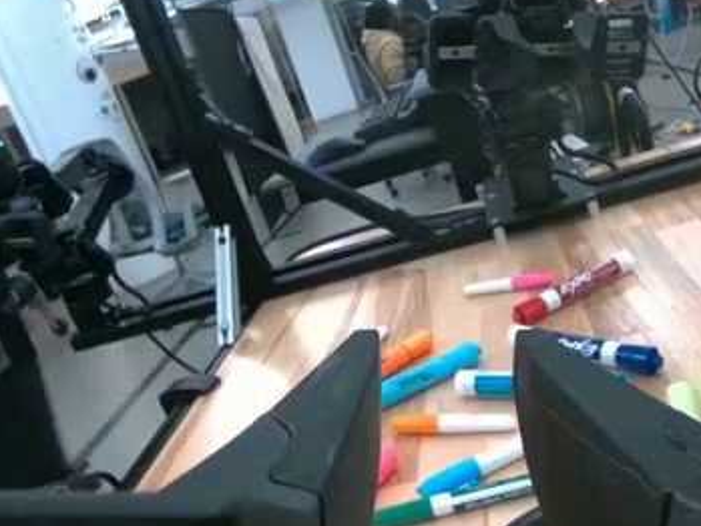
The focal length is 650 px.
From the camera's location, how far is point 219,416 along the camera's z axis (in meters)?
0.570

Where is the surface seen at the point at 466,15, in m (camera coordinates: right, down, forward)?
(0.101, -0.215, 0.553)

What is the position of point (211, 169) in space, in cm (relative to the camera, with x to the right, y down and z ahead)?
(-16.2, -11.0, 77.1)

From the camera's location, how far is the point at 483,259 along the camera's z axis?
692 millimetres

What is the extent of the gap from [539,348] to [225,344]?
0.654 m

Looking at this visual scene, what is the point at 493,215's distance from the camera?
2.398 feet

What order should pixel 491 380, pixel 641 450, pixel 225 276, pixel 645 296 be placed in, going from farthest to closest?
pixel 225 276 > pixel 645 296 > pixel 491 380 > pixel 641 450

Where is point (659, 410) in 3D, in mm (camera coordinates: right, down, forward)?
(36, 17, 74)

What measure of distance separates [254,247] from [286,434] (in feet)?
2.441

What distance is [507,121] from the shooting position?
0.695 m

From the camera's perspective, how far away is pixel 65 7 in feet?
12.472

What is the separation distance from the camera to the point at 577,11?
1.817 feet

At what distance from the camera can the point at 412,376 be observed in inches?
19.28

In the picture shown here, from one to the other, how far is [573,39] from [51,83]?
3772 mm

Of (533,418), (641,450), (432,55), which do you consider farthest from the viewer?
(432,55)

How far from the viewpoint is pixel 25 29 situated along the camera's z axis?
3654 mm

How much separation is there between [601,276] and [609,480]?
506mm

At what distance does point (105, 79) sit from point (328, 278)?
3.627m

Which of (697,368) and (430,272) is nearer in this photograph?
(697,368)

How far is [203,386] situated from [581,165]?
500 mm

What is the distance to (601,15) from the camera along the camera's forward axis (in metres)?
0.534

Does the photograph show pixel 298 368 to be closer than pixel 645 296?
No

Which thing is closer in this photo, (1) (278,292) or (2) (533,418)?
(2) (533,418)
